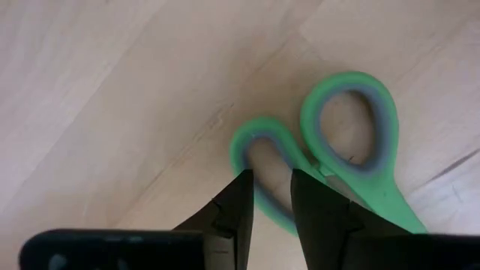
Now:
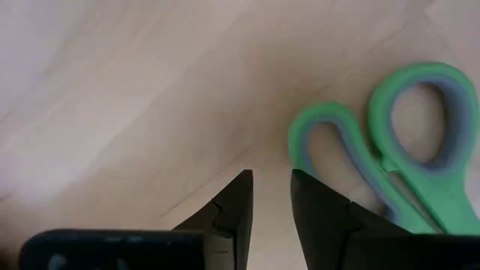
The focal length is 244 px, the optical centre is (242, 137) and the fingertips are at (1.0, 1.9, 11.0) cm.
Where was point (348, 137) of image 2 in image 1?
[283, 148]
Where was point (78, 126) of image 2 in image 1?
out of view
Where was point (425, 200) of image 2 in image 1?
[363, 200]
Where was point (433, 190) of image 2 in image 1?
[369, 190]
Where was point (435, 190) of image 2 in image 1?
[370, 190]
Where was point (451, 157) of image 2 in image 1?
[379, 159]
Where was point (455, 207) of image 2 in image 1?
[392, 204]
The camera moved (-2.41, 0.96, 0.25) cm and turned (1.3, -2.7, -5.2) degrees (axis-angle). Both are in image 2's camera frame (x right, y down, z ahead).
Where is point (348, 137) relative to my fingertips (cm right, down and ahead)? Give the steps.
Match in image 1: (283, 148)
Lens distortion: small
Without the rotation = (283, 148) rotated by (-1.3, 2.7, 5.2) degrees = (294, 158)
Parallax in x = 294 - 348 = -54 px
Pixels from centre = 294 - 242 = 52 px
Depth = (focal length * move right - pixels from centre * move ahead) / parallax = (244 * (-2.41) - 52 * 0.25) / (-54) = (-588.04 - 13) / (-54) = -601.04 / (-54) = 11.1 cm
Right of the camera = (x - centre x) * depth / focal length = (348 - 242) * 11.1 / 244 = 4.8 cm
Down from the camera = (y - centre y) * depth / focal length = (137 - 137) * 11.1 / 244 = 0.0 cm
Offset = (right, down, depth) - fingertips = (4.8, 0.0, 11.1) - (1.0, 1.9, 11.0) = (3.8, -1.9, 0.1) cm
Between the fingers? maybe
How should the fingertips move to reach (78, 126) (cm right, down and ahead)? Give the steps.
Match in image 1: out of view, so can't triangulate
Estimated depth: about 12.4 cm
Right of the camera = (x - centre x) * depth / focal length = (78 - 242) * 12.4 / 244 = -8.3 cm
Down from the camera = (y - centre y) * depth / focal length = (126 - 137) * 12.4 / 244 = -0.6 cm
Offset = (right, down, depth) - fingertips = (-8.3, -0.6, 12.4) - (1.0, 1.9, 11.0) = (-9.3, -2.5, 1.4) cm
Between the fingers? no
